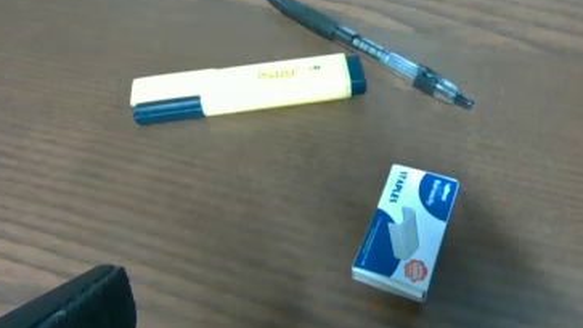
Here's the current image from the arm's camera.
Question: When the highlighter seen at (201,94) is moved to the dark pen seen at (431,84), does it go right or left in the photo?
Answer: right

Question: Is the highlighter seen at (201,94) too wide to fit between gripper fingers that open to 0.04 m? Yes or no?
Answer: No

